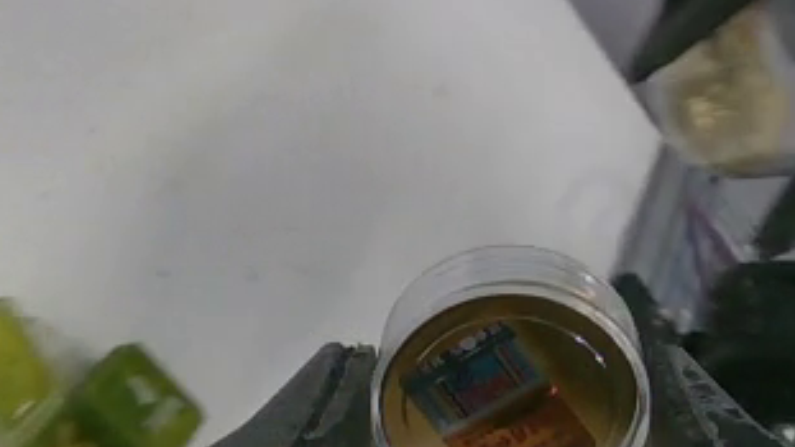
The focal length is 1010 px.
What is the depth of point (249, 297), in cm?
42.6
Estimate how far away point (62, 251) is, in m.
0.366
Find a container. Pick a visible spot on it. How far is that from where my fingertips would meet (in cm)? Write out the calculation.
Where the fingertips would meet: at (515, 366), depth: about 14.9 cm
Container: at (509, 386), depth: about 13.9 cm
Forward = object depth - fingertip depth = 13.9 - 14.9 = -1.0 cm
Right of the fingertips: about -0.1 cm
Down from the fingertips: about 0.2 cm
Straight-line distance = sqrt(forward^2 + right^2 + down^2) = sqrt((-1.0)^2 + (-0.1)^2 + 0.2^2) = 1.0 cm
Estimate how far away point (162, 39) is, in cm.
43.7
